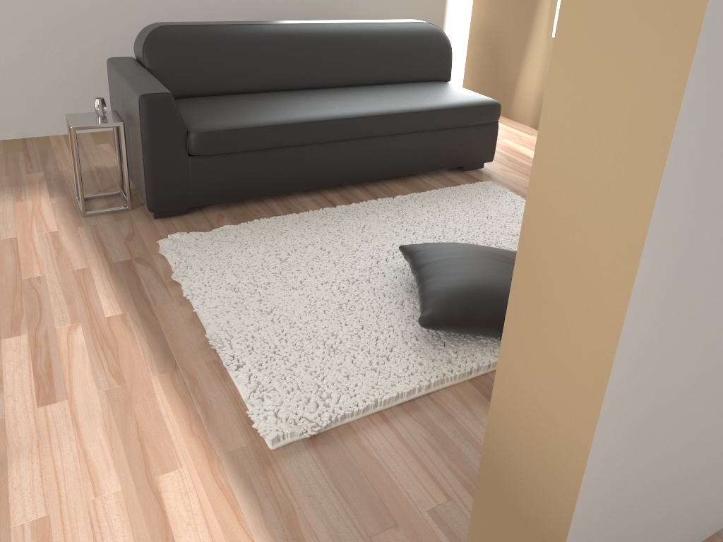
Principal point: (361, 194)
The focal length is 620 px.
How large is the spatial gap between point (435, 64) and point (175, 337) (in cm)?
274

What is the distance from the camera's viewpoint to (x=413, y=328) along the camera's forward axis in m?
2.32

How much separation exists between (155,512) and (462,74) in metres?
4.82

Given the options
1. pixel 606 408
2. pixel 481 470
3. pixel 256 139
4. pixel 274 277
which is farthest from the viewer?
pixel 256 139

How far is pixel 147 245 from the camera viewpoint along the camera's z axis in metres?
2.86

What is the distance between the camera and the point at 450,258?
246 centimetres

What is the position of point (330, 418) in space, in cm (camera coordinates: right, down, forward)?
(-10, 68, 188)

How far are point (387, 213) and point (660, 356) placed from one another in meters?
2.21

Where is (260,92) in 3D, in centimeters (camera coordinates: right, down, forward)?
(-60, -60, 368)

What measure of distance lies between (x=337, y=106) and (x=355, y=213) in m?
0.66

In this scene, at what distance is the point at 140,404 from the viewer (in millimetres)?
1921

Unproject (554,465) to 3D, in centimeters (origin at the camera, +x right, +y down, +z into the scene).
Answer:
(37, 52, 119)

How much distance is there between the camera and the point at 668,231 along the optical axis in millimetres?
968

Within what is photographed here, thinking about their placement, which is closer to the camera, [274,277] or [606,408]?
[606,408]

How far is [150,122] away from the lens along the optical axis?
2883 millimetres

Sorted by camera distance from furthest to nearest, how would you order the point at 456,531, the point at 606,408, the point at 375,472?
the point at 375,472, the point at 456,531, the point at 606,408

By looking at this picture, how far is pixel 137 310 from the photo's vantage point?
238 cm

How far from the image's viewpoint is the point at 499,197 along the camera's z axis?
3.56 m

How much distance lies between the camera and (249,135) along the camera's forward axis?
3124 millimetres

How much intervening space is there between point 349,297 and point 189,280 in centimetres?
66

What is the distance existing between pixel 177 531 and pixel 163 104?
1900 millimetres

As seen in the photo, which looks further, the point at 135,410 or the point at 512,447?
the point at 135,410

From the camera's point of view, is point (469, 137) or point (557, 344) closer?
point (557, 344)
